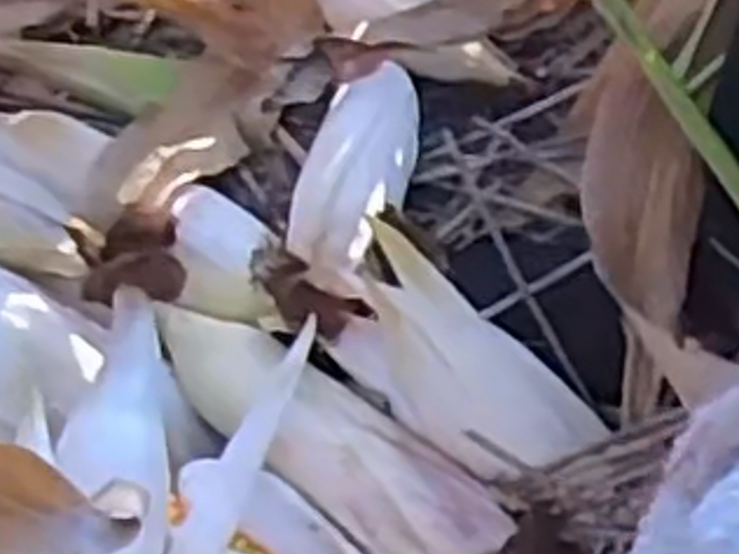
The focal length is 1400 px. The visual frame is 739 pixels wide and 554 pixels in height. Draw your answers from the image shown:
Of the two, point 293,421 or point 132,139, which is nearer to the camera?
point 293,421

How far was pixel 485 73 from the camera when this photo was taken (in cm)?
79.2

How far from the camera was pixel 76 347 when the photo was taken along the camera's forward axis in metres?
0.677

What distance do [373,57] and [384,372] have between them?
19.5 cm

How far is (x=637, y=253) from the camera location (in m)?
0.600

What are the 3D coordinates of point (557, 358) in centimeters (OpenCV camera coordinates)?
(9.2, 4.0, 67.9)

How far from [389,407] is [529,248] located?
0.148 metres

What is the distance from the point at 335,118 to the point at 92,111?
16.5cm

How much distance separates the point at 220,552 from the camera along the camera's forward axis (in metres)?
0.635

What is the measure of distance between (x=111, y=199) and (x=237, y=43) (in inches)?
5.86

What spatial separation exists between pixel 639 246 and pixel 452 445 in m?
0.136

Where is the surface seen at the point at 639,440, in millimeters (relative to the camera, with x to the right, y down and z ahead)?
(116, 71, 596)

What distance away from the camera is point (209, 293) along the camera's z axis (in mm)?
713

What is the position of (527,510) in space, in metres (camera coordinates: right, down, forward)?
(0.073, 0.108, 0.644)

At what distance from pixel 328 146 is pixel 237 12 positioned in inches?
5.53

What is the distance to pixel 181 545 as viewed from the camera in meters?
0.636

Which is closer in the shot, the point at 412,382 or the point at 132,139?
the point at 412,382

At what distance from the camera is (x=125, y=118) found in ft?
2.720

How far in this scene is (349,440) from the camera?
0.656 metres

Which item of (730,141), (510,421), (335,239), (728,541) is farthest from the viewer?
(335,239)

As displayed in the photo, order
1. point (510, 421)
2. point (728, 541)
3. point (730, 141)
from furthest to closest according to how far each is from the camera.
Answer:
point (510, 421), point (730, 141), point (728, 541)

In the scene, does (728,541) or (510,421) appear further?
(510,421)

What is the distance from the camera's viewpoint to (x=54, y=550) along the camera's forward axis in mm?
292
